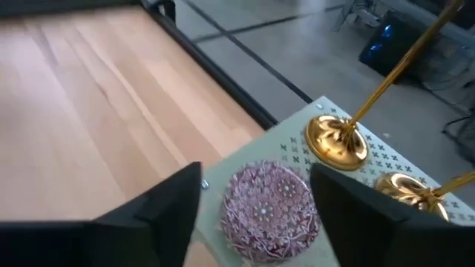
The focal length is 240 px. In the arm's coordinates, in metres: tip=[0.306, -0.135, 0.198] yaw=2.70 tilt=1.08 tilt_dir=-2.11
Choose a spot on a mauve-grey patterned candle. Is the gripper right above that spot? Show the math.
Mauve-grey patterned candle: at (269, 216)
Where the gripper would land: (239, 212)
Gap right in the picture: about 0.017 m
Gap up in the picture: about -0.002 m
Picture right, in the arm's axes = (cos(yaw), sin(yaw)) = (cos(2.70), sin(2.70)) = (-0.904, 0.427)
Picture up, in the arm's axes = (-sin(yaw), cos(yaw)) = (-0.427, -0.904)
Move = gap right * picture right + gap up * picture up = 0.017 * (-0.904, 0.427) + (-0.002) * (-0.427, -0.904) = (-0.015, 0.009) m
New position = tip + move = (0.306, -0.135) + (-0.015, 0.009) = (0.291, -0.126) m
Length of the move = sqrt((-0.015)^2 + 0.009^2) = 0.017 m
Lined up (within 0.02 m)? 0.017 < 0.02, so yes
